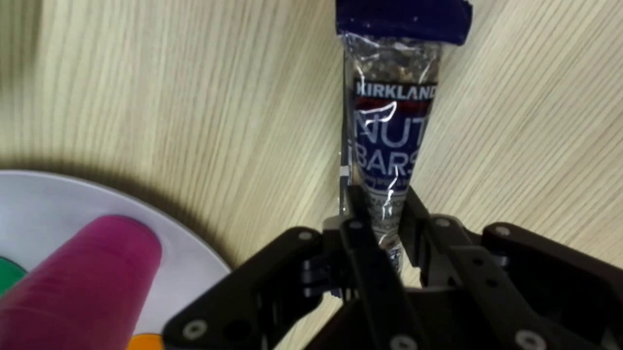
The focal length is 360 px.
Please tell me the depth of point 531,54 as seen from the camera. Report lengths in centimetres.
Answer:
18.1 centimetres
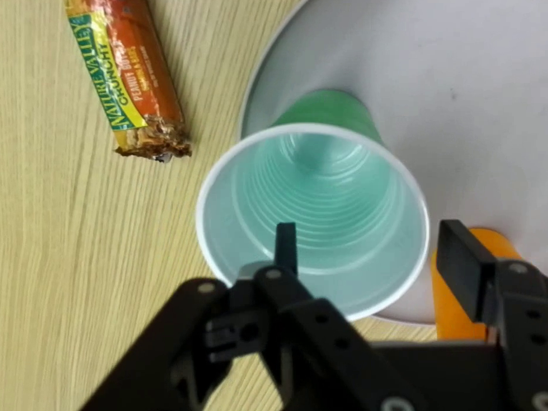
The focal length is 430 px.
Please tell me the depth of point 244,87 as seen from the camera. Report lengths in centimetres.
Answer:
27.0 centimetres
